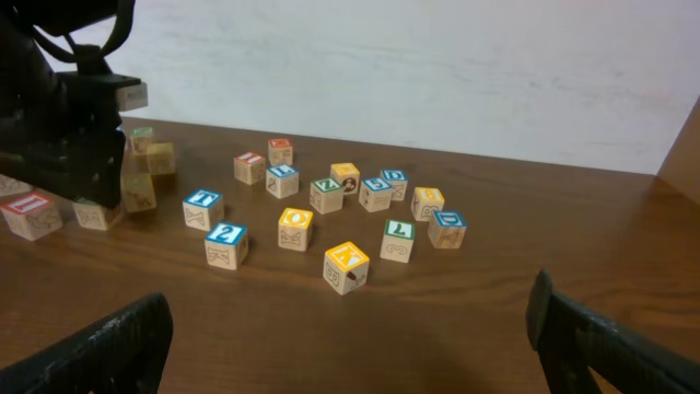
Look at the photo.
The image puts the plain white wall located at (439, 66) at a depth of 55.2 centimetres.
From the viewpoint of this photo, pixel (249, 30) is 53.7 centimetres away.
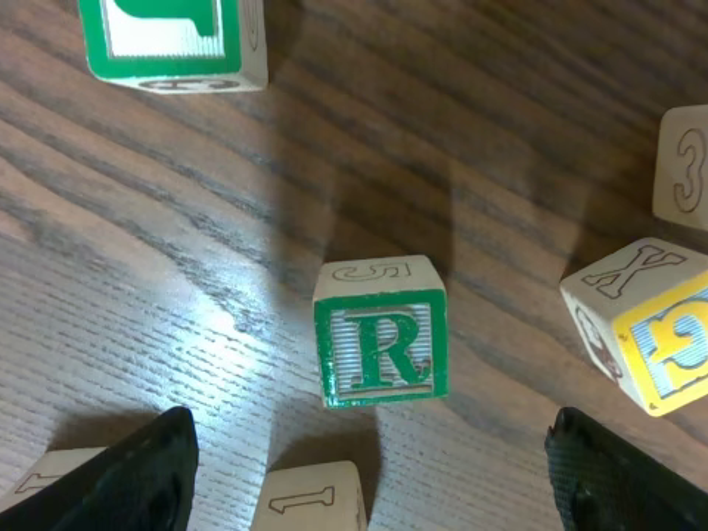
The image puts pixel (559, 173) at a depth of 12.9 centimetres.
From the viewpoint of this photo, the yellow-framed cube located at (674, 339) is 10.9 centimetres away.
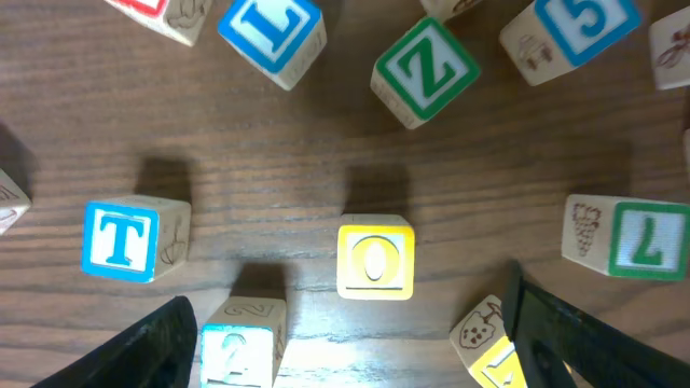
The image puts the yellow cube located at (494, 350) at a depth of 13.9 centimetres.
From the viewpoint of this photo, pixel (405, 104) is 13.3 centimetres away.
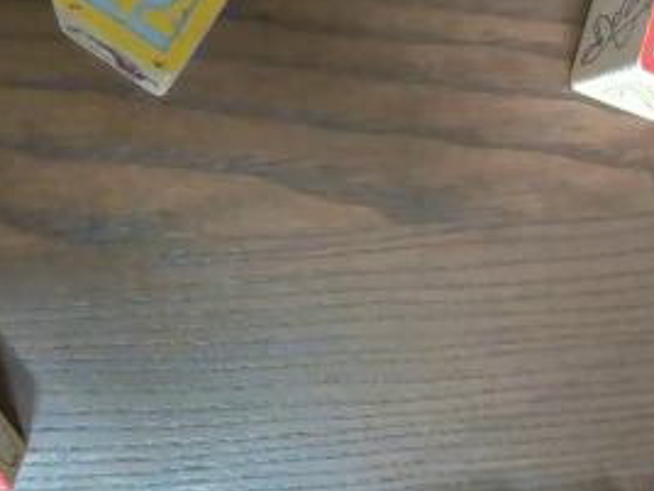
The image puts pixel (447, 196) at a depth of 21.5 centimetres.
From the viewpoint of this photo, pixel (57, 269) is 19.0 centimetres away.
